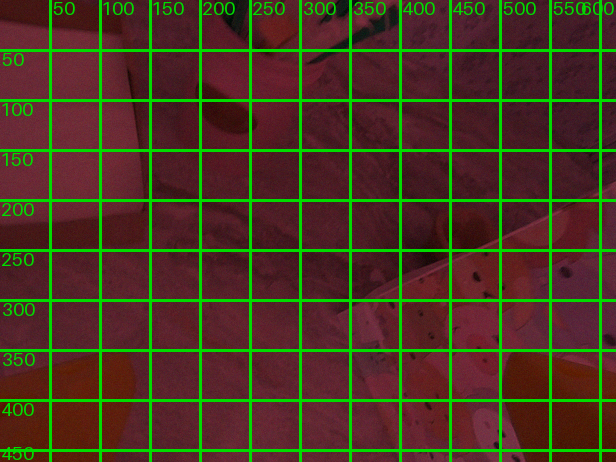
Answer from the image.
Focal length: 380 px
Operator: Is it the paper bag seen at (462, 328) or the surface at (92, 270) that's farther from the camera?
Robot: the surface at (92, 270)
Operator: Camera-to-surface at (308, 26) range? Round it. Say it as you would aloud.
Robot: twenty-three centimetres
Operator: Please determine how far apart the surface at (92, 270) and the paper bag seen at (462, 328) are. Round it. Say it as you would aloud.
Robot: twenty-eight centimetres
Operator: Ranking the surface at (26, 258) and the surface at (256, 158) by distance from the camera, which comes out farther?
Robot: the surface at (256, 158)
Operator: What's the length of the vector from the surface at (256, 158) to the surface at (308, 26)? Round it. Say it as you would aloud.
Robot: seventeen centimetres
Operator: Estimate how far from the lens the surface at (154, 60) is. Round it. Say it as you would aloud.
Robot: forty-one centimetres
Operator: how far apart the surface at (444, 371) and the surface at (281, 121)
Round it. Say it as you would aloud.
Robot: twenty-four centimetres
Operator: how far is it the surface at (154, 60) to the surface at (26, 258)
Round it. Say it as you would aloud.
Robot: twenty-five centimetres
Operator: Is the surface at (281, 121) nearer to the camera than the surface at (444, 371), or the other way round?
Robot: the surface at (444, 371)
